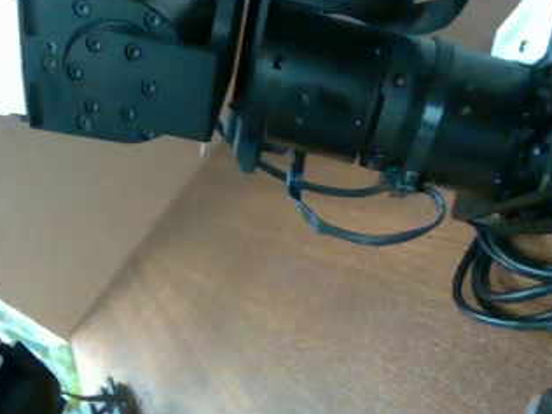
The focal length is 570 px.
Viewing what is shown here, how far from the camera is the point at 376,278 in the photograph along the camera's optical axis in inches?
15.62

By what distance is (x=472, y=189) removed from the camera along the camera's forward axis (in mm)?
203

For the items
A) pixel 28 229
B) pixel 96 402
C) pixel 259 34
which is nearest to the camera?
pixel 259 34

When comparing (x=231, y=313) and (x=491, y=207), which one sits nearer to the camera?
(x=491, y=207)

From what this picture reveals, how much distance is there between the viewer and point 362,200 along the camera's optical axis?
0.481 meters

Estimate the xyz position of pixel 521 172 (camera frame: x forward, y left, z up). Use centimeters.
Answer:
(19.0, -8.1, 1.2)

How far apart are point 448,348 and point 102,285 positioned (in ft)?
2.405

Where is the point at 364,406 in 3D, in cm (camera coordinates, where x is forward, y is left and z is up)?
(32.9, -5.1, -11.5)

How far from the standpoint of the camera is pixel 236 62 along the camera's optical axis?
18.5 centimetres

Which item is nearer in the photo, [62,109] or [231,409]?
[62,109]

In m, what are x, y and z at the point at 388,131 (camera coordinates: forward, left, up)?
(0.186, -0.037, 0.024)

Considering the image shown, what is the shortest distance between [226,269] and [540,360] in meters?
0.383

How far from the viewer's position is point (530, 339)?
274 mm

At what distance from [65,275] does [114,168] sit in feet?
0.623

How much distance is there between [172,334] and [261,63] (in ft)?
1.564

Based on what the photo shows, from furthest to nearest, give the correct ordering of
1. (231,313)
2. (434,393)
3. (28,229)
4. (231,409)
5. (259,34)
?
(28,229)
(231,313)
(231,409)
(434,393)
(259,34)

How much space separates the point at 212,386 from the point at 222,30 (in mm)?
364

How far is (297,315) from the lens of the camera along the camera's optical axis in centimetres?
44.4

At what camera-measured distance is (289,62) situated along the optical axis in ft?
0.584

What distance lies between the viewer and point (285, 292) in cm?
48.0

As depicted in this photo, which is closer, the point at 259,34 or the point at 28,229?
the point at 259,34

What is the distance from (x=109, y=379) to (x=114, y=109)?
49.5cm

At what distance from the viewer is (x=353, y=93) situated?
18.1 cm
